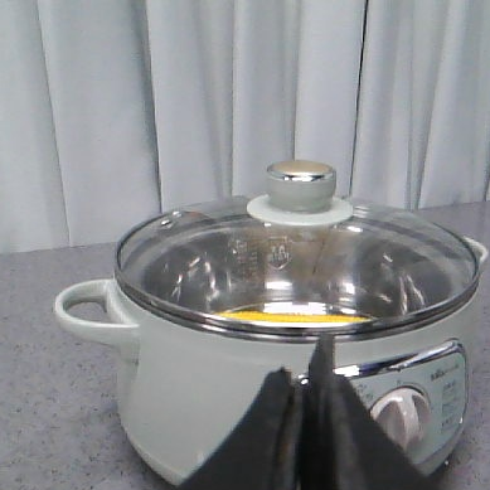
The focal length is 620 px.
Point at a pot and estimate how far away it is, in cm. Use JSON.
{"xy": [234, 324], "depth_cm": 31.1}
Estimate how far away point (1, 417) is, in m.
0.462
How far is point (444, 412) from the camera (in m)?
0.352
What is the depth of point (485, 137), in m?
0.999
